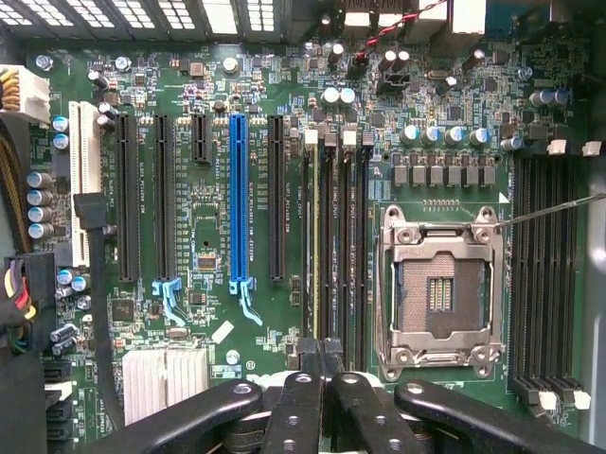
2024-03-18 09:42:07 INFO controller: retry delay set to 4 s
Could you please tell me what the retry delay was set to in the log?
4 s
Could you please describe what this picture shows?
A black robotic gripper is positioned over a green computer motherboard with a metal-framed processor socket, memory slots, and black, blue and white expansion slots.
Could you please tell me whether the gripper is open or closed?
The gripper looks closed, with its fingertips together.
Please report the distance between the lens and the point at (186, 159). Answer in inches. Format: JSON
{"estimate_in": 8.2}
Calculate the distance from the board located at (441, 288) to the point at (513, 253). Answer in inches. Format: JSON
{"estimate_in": 1.9}
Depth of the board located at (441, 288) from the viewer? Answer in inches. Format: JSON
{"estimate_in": 8.6}
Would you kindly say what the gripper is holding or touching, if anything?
It doesn't appear to be holding anything.
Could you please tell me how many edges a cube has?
A cube has twelve edges.
